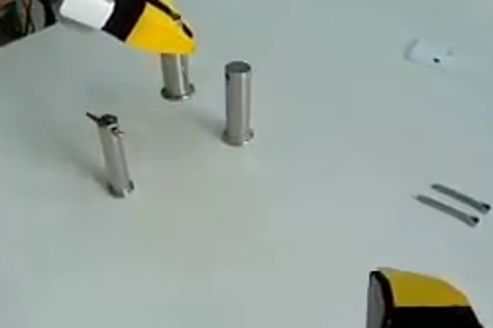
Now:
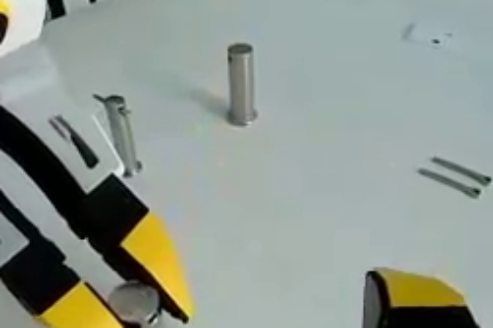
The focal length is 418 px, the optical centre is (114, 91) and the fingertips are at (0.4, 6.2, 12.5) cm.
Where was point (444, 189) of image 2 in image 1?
[442, 217]
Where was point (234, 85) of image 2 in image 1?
[230, 104]
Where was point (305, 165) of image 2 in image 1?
[301, 189]
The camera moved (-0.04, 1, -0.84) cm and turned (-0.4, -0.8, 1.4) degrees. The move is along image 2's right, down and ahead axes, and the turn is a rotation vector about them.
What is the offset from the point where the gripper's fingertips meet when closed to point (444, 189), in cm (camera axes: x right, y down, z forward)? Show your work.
In image 1: (442, 217)
Lens distortion: too large to triangulate
Depth by eye ~ 21.5 cm
Right of the camera ~ 22.7 cm
Down from the camera ~ 6.7 cm
From the fingertips = (right, down, depth) - fingertips = (22.7, 6.7, 21.5) - (0.4, 6.2, 12.5) = (22.3, 0.5, 9.0) cm
Would the fingertips close on that exact spot? no
